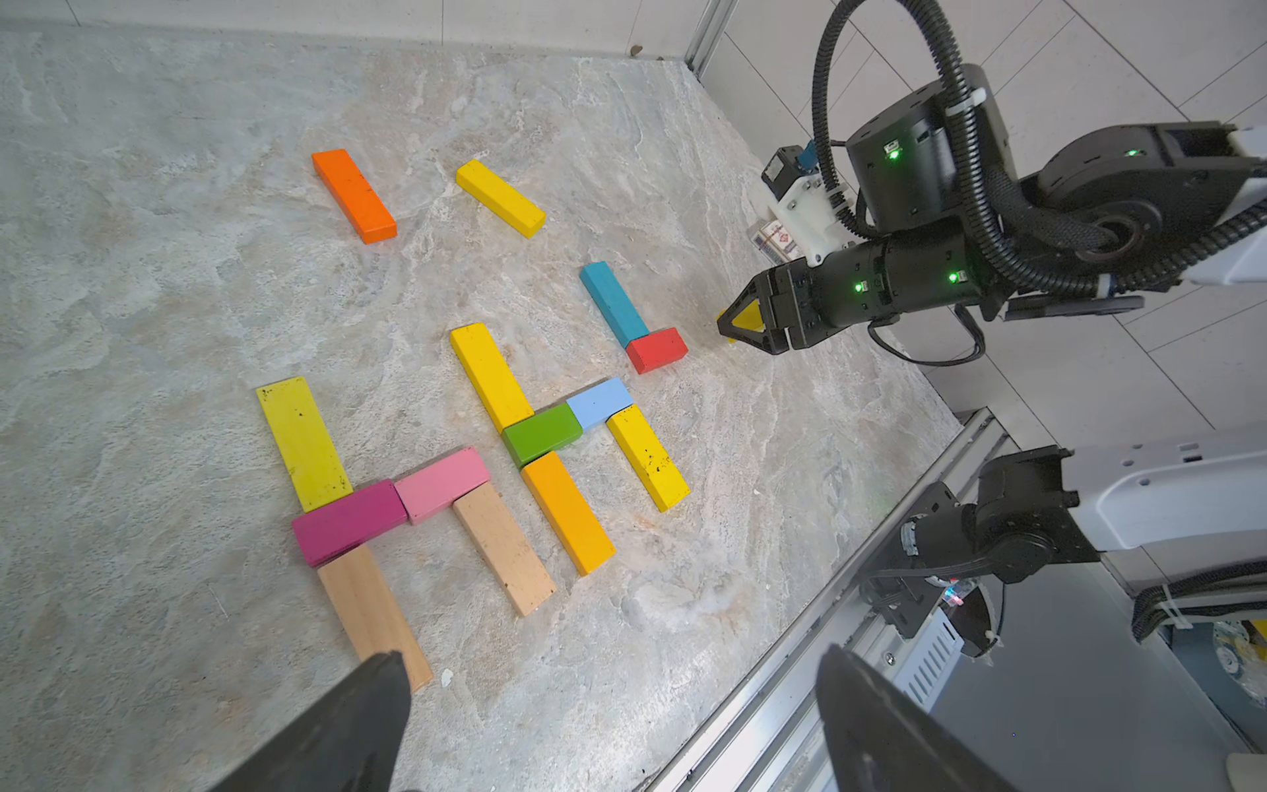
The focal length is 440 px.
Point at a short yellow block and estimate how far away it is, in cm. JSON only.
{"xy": [482, 183], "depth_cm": 44.1}
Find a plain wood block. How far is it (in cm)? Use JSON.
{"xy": [482, 509], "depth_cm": 31.6}
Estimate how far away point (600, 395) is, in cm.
39.1
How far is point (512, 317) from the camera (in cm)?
39.7
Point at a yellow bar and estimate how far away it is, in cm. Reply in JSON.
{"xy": [297, 424], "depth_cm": 29.3}
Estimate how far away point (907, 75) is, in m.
0.577
